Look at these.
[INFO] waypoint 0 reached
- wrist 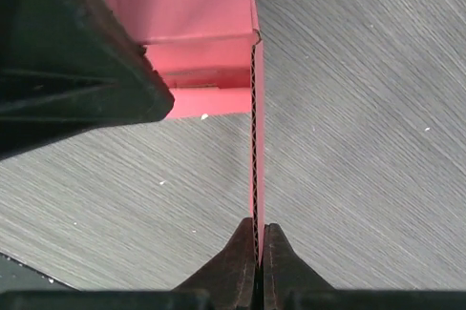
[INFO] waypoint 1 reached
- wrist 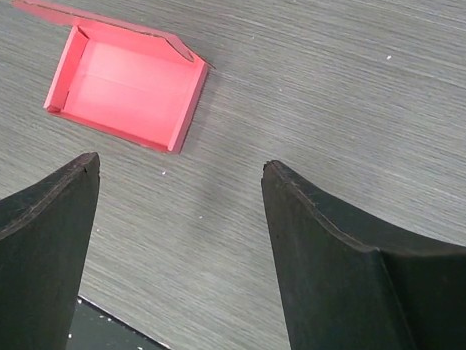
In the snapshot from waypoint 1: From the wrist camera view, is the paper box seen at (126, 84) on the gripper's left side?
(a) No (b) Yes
(b) Yes
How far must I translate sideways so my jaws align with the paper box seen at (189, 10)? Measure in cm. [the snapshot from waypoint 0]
2.0 cm left
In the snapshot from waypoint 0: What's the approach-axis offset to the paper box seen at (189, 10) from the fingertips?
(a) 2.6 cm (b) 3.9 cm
(a) 2.6 cm
